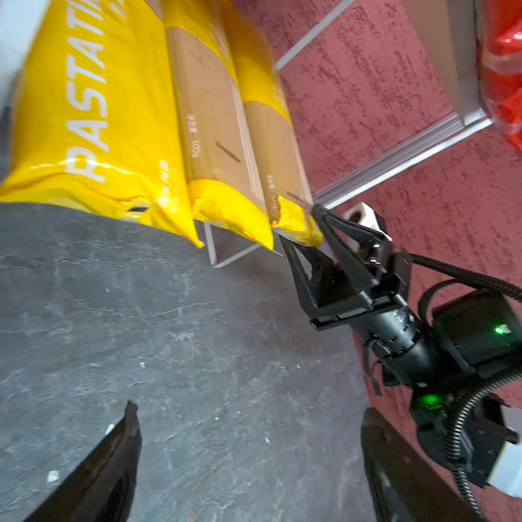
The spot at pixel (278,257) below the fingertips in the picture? No.
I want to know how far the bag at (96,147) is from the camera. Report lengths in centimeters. About 11.9 cm.
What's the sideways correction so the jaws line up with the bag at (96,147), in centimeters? Left: 6.3 cm.
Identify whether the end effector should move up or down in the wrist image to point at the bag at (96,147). Up.
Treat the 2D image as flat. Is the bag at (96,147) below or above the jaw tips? Above.
